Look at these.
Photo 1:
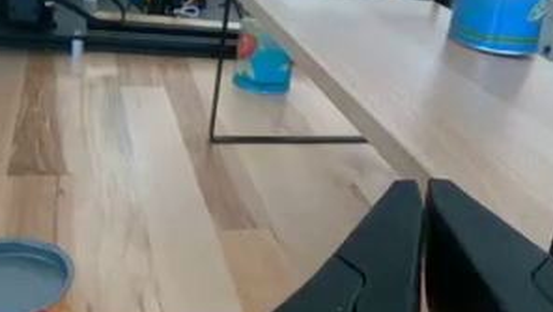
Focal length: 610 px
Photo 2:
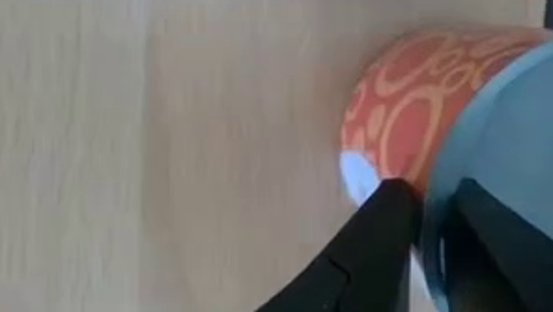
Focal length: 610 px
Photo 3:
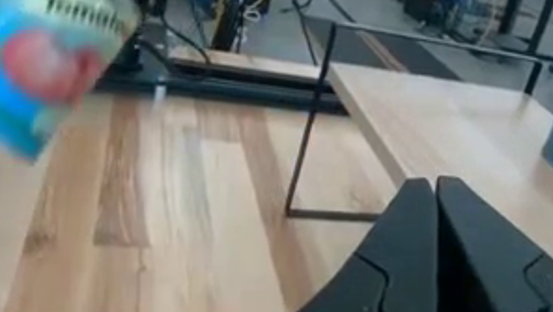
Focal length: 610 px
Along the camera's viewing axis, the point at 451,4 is 424 cm out.
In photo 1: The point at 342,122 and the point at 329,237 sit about 22 cm from each other.
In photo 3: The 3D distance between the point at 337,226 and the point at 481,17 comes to 412 cm.
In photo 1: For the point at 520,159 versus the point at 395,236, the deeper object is the point at 520,159.
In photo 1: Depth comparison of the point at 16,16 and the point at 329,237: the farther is the point at 16,16.
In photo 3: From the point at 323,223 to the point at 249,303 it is 13 cm.
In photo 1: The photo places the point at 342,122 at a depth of 65 cm.
